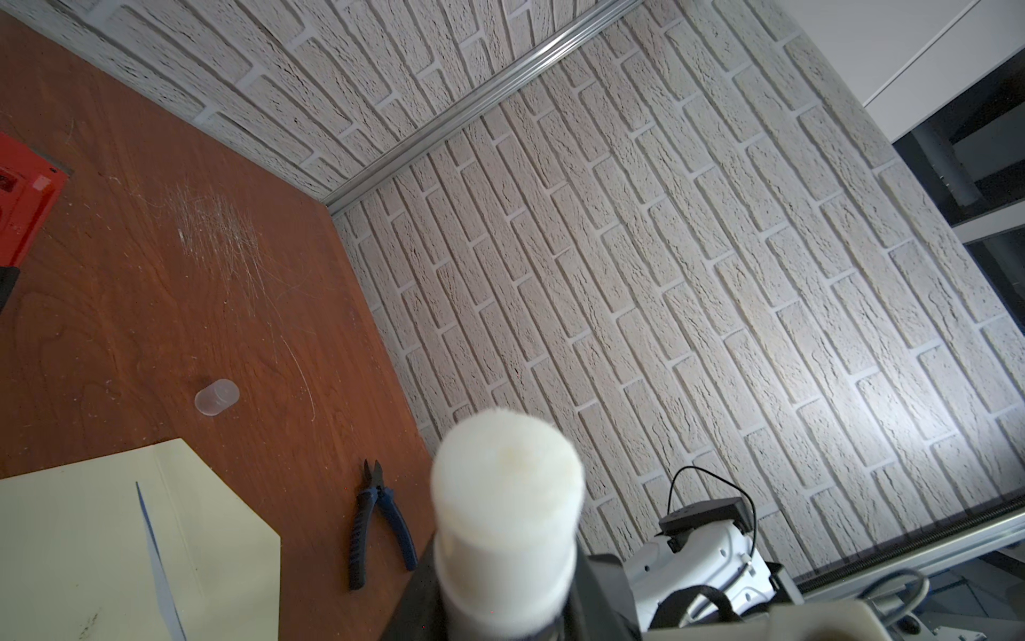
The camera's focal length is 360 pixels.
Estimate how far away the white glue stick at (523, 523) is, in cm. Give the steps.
Real size ~ 2.2 cm
Opposite edges: (437, 527), (578, 521)
Apparent size = sqrt((578 - 437)**2 + (527 - 521)**2) = 141 px
Distance = focal length * real size / apparent size = 360 * 2.2 / 141 = 5.6 cm
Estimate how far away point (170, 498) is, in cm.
28.6
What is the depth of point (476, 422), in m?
0.062
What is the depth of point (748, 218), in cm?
63.1
